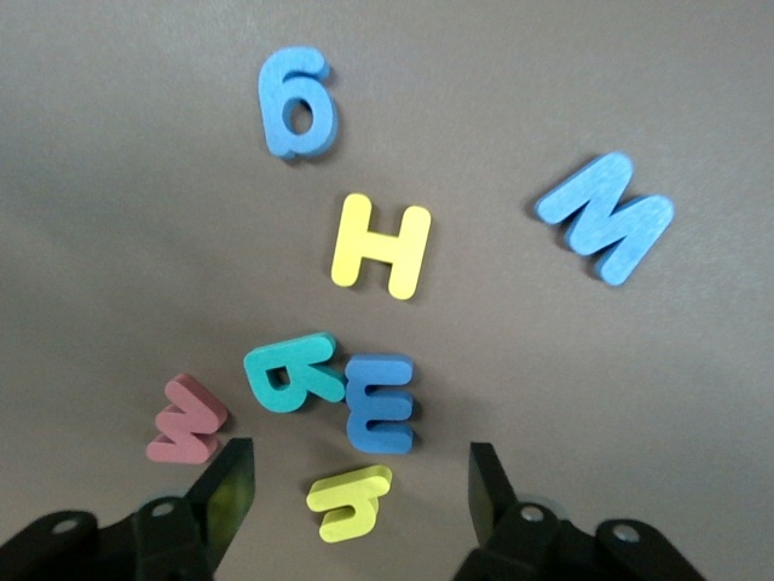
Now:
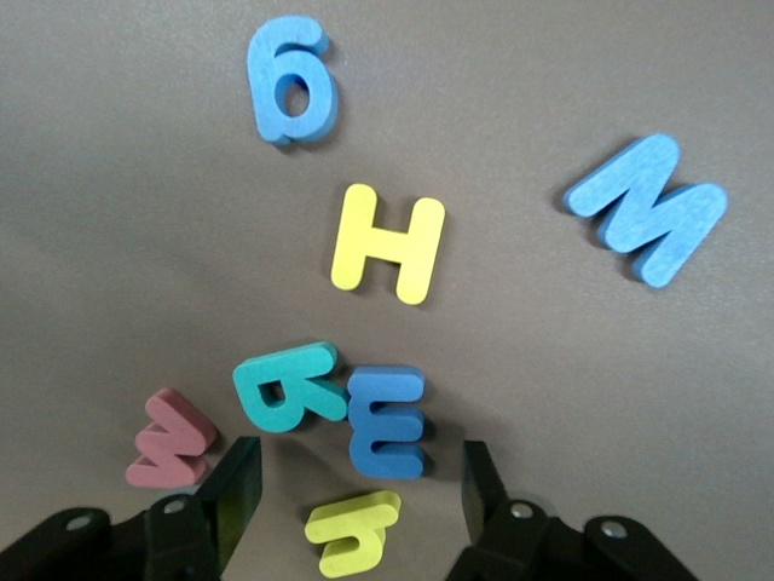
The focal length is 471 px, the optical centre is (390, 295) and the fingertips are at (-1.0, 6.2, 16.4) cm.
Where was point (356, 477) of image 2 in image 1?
[352, 452]
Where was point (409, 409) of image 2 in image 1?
[400, 392]
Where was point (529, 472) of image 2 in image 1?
[506, 448]
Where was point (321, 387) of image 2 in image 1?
[321, 372]
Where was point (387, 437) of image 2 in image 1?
[380, 417]
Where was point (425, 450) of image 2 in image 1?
[414, 428]
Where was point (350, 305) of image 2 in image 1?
[347, 300]
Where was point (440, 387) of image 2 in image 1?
[427, 373]
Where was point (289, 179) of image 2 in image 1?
[294, 189]
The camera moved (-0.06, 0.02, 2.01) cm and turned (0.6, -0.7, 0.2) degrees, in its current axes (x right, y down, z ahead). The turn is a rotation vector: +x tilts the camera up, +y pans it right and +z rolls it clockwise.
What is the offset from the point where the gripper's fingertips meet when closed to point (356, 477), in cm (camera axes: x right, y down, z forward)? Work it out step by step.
Match in image 1: (352, 452)
Lens distortion: small
Without the rotation = (352, 452) rotated by (-0.6, 0.7, -0.2) degrees = (358, 457)
Parallax in y = 457 - 477 = -20 px
Pixels from centre = 457 - 295 = 162 px
Depth = (focal length * move down - pixels from centre * move ahead) / parallax = (471 * 0.02 - 162 * 2.01) / (-20) = (9.42 - 325.62) / (-20) = -316.2 / (-20) = 15.8 cm
Right of the camera = (x - centre x) * depth / focal length = (356 - 390) * 15.8 / 471 = -1.1 cm
Down from the camera = (y - centre y) * depth / focal length = (477 - 295) * 15.8 / 471 = 6.1 cm
Offset = (right, down, depth) - fingertips = (-1.1, 6.1, 15.8) - (-1.0, 6.2, 16.4) = (-0.1, -0.1, -0.6) cm
If I closed now, would that point be between the fingertips? yes
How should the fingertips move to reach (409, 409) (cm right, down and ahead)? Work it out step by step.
Match in image 1: (400, 392)
Lens distortion: small
Without the rotation = (400, 392) rotated by (-0.6, 0.7, -0.2) degrees = (406, 397)
Parallax in y = 397 - 409 = -12 px
Pixels from centre = 397 - 295 = 102 px
Depth = (focal length * move down - pixels from centre * move ahead) / parallax = (471 * 0.02 - 102 * 2.01) / (-12) = (9.42 - 205.02) / (-12) = -195.6 / (-12) = 16.3 cm
Right of the camera = (x - centre x) * depth / focal length = (409 - 390) * 16.3 / 471 = 0.7 cm
Down from the camera = (y - centre y) * depth / focal length = (409 - 295) * 16.3 / 471 = 3.9 cm
Offset = (right, down, depth) - fingertips = (0.7, 3.9, 16.3) - (-1.0, 6.2, 16.4) = (1.7, -2.3, -0.1) cm
If I closed now, would that point be between the fingertips? no
